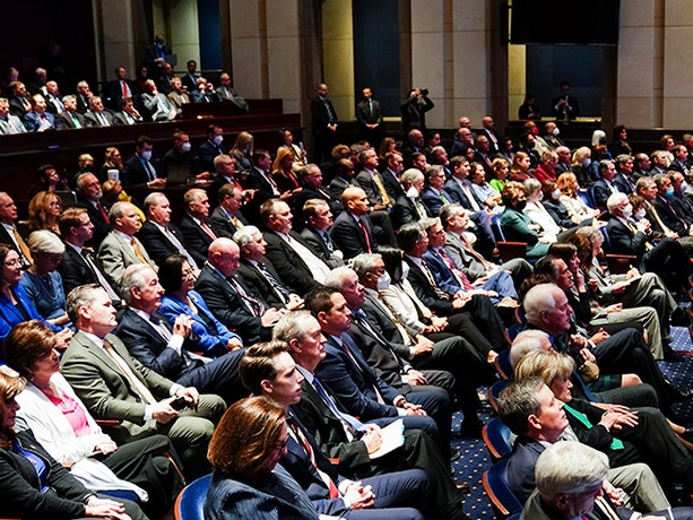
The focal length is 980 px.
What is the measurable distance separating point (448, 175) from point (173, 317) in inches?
215

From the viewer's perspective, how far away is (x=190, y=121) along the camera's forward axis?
42.1 feet

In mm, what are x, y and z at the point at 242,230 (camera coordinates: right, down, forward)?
(-638, -187, 6155)

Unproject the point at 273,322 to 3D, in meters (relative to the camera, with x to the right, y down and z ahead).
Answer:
(-0.38, 0.33, 5.25)

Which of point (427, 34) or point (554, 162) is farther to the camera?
point (427, 34)

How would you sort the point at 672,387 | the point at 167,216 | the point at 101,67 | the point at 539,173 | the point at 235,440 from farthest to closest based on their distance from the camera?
the point at 101,67 → the point at 539,173 → the point at 167,216 → the point at 672,387 → the point at 235,440

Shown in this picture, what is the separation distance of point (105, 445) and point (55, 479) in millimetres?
502

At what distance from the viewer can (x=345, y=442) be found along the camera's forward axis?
13.0 ft

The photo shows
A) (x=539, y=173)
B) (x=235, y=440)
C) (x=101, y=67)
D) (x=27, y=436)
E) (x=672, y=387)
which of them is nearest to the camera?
(x=235, y=440)

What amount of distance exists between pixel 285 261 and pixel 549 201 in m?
3.52

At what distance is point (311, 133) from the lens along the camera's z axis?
51.9ft

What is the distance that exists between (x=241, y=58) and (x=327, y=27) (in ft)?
8.12

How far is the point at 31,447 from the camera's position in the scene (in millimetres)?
3381

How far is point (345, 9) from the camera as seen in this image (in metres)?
18.1

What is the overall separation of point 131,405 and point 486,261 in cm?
399

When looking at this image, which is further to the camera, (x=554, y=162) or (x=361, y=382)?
(x=554, y=162)

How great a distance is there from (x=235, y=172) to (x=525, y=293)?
480 cm

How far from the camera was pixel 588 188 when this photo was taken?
10.6 metres

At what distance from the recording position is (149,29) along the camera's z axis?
55.7ft

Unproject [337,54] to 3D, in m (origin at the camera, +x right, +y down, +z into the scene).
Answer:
(-0.16, -3.84, 18.31)

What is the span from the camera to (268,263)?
6194 mm

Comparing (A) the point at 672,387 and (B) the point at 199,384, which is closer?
(B) the point at 199,384

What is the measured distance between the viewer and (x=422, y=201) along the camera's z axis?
29.2ft
